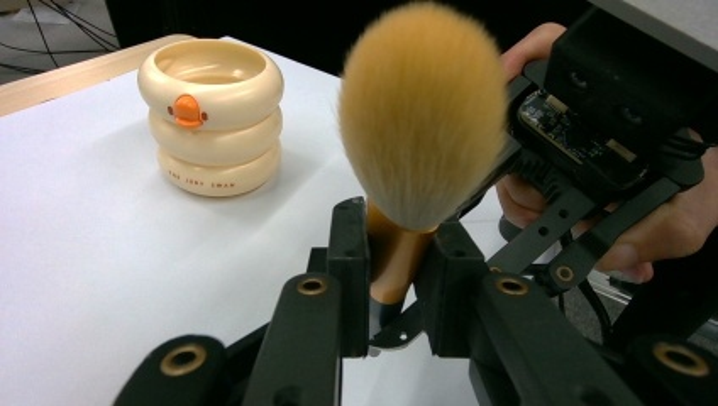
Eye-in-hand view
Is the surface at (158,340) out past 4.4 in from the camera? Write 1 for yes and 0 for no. 1
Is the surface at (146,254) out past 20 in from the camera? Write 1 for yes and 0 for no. 0
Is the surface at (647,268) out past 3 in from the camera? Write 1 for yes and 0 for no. 1
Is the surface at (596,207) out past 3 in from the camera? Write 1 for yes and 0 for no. 1
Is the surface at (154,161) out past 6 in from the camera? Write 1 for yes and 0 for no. 1
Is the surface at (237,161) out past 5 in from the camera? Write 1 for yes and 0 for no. 1
